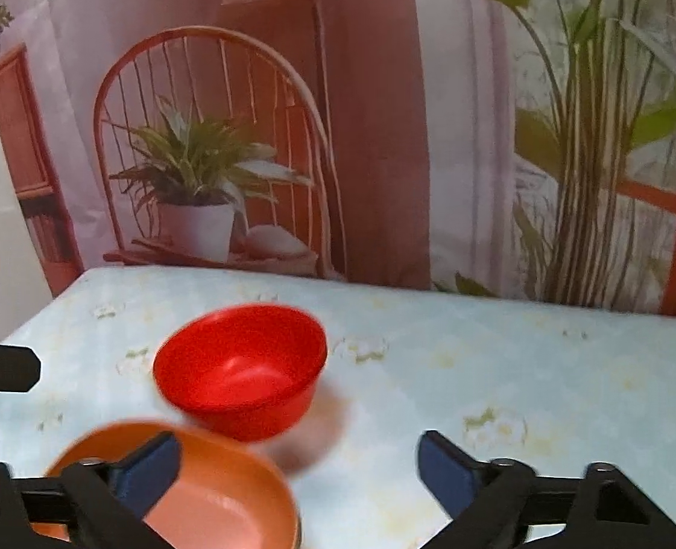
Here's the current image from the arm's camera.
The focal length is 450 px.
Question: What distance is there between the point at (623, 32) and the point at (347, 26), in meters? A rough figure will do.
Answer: 0.28 meters

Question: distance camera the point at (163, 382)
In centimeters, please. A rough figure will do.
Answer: 27 centimeters

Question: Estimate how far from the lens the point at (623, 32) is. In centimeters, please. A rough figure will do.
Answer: 32 centimeters

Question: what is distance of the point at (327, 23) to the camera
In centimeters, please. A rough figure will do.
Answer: 43 centimeters

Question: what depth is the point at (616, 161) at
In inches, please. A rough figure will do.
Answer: 15 inches

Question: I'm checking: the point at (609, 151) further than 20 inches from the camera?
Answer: Nope

